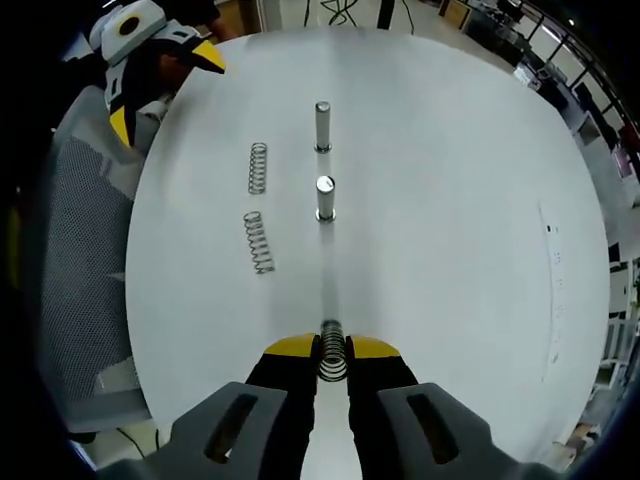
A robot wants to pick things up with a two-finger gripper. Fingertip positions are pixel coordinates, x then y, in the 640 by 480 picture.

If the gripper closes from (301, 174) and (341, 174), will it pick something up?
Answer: No

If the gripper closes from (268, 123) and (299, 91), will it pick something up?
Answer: No

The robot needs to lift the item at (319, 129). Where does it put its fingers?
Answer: [[303, 130], [342, 130]]

